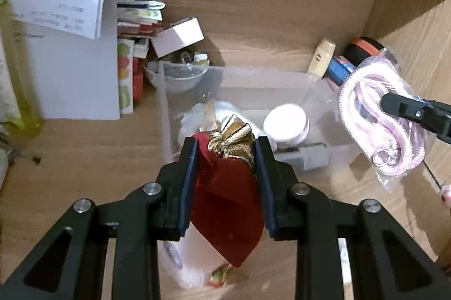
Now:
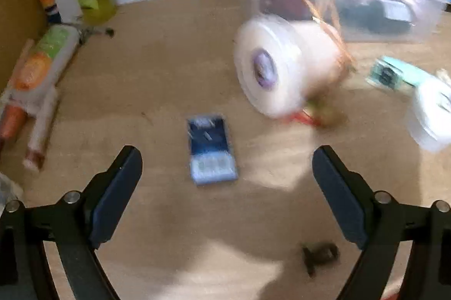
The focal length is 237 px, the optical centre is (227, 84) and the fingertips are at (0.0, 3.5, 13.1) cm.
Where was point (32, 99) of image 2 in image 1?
out of view
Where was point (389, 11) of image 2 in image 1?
[305, 162]
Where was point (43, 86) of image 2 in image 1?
out of view
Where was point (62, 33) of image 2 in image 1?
out of view
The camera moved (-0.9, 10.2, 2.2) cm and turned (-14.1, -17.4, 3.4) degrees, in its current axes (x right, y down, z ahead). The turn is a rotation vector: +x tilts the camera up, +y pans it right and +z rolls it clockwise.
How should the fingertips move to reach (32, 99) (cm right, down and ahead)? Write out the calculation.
Same point in image 1: out of view, so can't triangulate
Depth ≈ 16.9 cm
Right of the camera ≈ -18.5 cm
Down from the camera ≈ 1.4 cm
From the fingertips = (right, down, depth) − fingertips = (-18.5, 1.4, 16.9) − (0.0, 3.5, 13.1) = (-18.5, -2.1, 3.8) cm
Between the fingers? no
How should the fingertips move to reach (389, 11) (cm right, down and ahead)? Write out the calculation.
Same point in image 1: (305, 162)
Lens distortion: too large to triangulate
Depth ≈ 19.9 cm
Right of the camera ≈ 17.1 cm
Down from the camera ≈ -7.8 cm
From the fingertips = (right, down, depth) − fingertips = (17.1, -7.8, 19.9) − (0.0, 3.5, 13.1) = (17.1, -11.3, 6.8) cm
Between the fingers? no
